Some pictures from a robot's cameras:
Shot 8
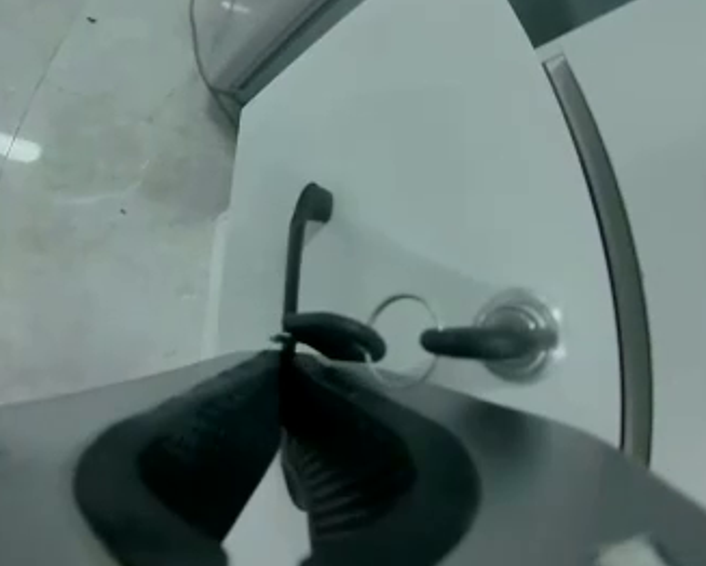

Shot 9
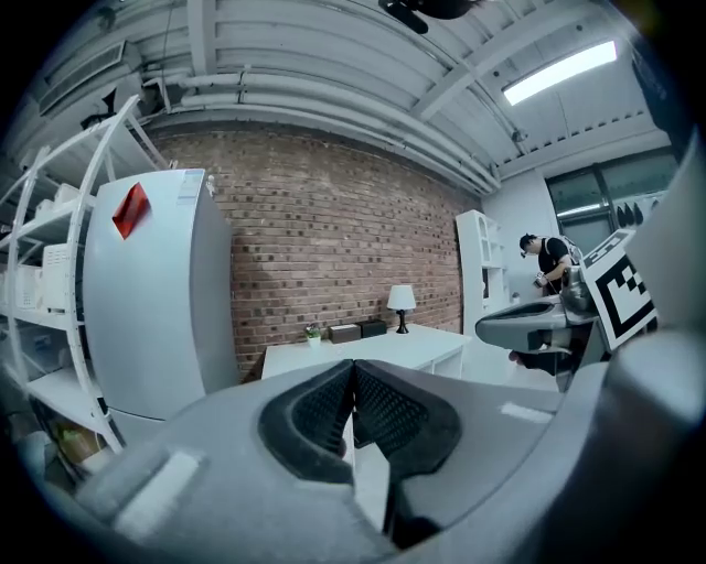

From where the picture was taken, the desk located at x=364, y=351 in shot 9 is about 91.1 centimeters away.
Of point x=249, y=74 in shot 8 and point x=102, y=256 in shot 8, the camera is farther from point x=249, y=74 in shot 8.
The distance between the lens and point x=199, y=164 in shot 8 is 45.3 centimeters.
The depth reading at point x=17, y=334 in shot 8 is 27.1 centimeters.
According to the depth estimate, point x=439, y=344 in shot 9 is 92.0 centimeters from the camera.
